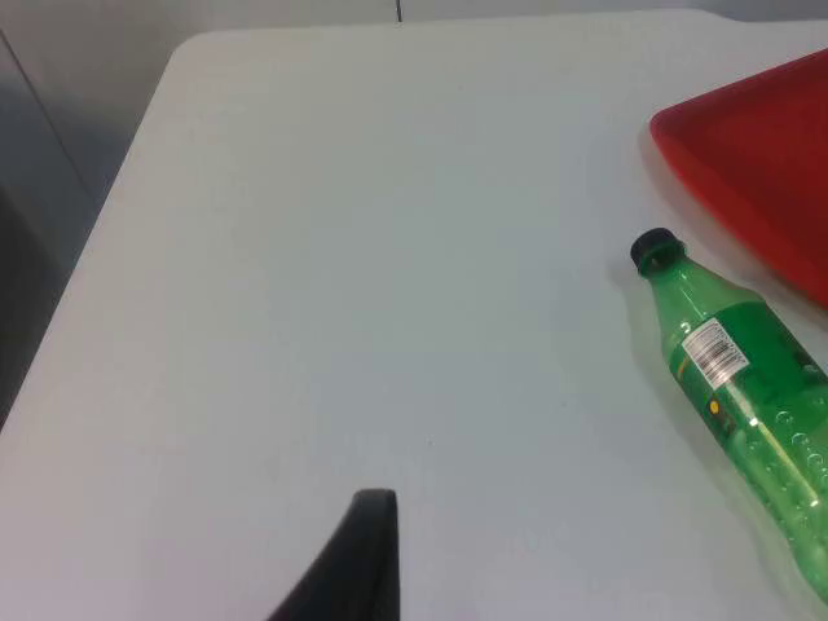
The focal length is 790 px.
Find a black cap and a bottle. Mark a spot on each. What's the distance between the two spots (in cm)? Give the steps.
Black cap: pixel (656, 238), depth ≈ 48.9 cm
Bottle: pixel (757, 388), depth ≈ 40.1 cm
Offset across the image ≈ 8.8 cm
Depth offset = 48.9 - 40.1 = 8.8 cm
Total distance = sqrt(offset across the image^2 + depth offset^2) = sqrt(8.8^2 + 8.8^2) = 12.4 cm
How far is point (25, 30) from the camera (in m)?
0.777
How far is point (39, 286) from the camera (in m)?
1.049
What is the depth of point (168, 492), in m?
0.448
